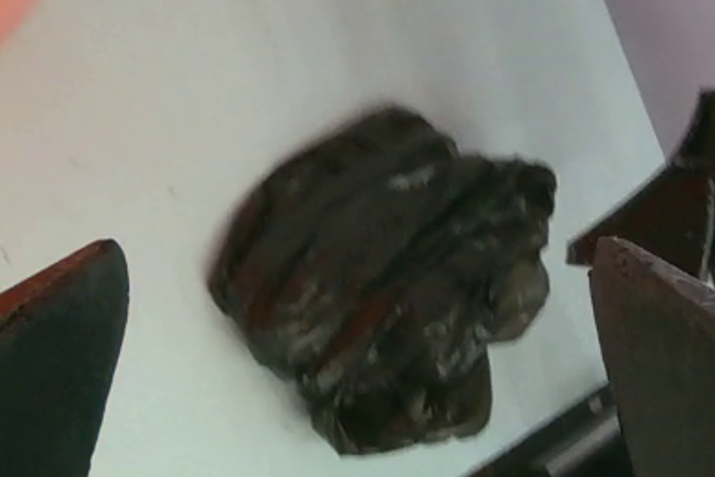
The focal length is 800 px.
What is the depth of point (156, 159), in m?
0.494
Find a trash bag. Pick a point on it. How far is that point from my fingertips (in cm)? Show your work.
Where the fingertips would meet: pixel (357, 257), depth ~ 14.9 cm
Trash bag: pixel (383, 270), depth ~ 49.6 cm
Ahead = object depth - fingertip depth = 49.6 - 14.9 = 34.7 cm
Right of the fingertips ~ 1.3 cm
Down from the fingertips ~ 5.0 cm
Distance = sqrt(ahead**2 + right**2 + down**2) = sqrt(34.7**2 + 1.3**2 + 5.0**2) = 35.1 cm
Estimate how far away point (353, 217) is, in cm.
51.0
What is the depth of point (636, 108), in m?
0.808
